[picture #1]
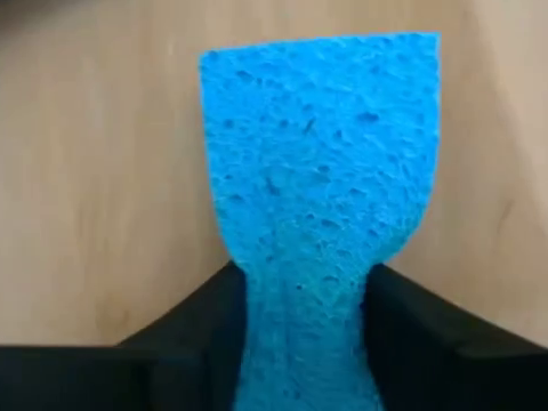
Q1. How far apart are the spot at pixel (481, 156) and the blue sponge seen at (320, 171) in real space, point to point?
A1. 0.060 m

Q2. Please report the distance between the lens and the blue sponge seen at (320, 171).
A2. 0.084 m

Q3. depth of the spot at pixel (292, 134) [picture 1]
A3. 0.083 m

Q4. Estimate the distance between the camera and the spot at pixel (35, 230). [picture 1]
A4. 0.099 m

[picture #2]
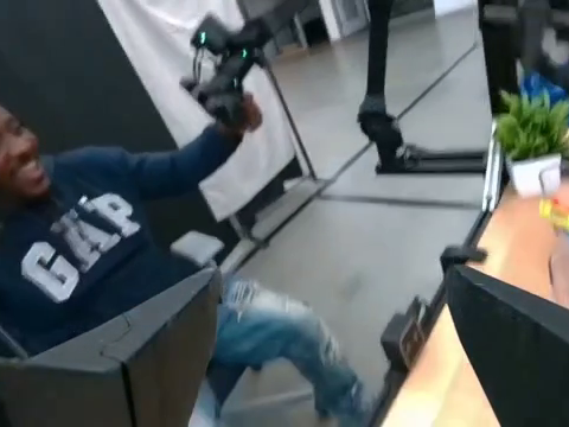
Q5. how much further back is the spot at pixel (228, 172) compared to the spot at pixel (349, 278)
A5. 0.531 m

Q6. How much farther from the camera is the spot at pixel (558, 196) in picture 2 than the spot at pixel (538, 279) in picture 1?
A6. 0.462 m

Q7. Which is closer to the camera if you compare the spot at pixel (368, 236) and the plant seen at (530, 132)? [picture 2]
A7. the plant seen at (530, 132)

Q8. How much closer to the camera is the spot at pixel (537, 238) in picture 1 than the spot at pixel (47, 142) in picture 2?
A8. 1.584 m

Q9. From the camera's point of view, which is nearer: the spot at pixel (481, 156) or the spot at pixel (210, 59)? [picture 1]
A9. the spot at pixel (210, 59)

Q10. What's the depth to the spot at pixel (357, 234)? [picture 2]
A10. 2.204 m

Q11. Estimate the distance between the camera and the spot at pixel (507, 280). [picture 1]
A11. 0.109 m

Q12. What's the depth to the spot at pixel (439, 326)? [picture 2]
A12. 0.468 m

